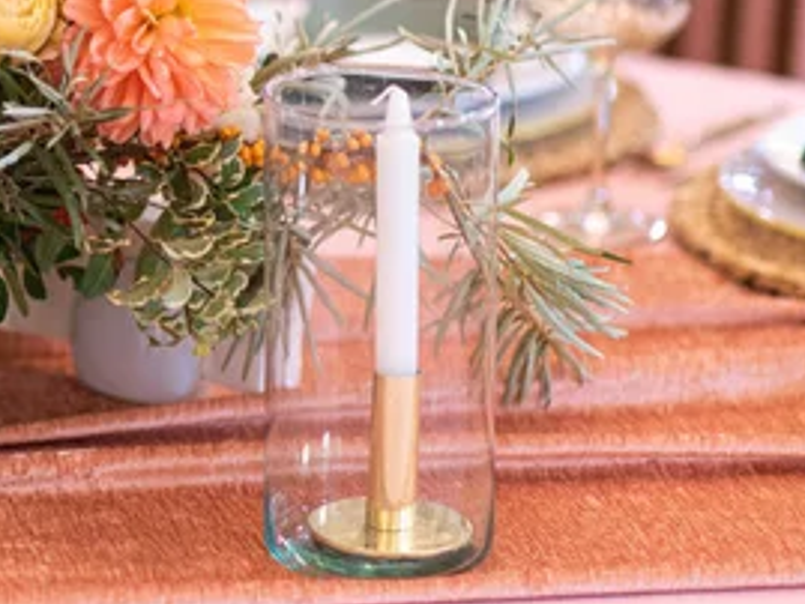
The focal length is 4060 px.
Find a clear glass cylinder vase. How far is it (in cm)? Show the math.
Pixel: (378, 324)
Edges: (378, 575), (384, 73)
Span in pixels = √((384 − 378)² + (575 − 73)²) = 502 px
Physical span ≈ 23.2 cm
Depth = focal length × physical span ÷ span in pixels = 4060 × 23.2 ÷ 502 = 187.6 cm
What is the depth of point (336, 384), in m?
1.896
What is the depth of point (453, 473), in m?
1.882
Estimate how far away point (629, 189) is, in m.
2.389
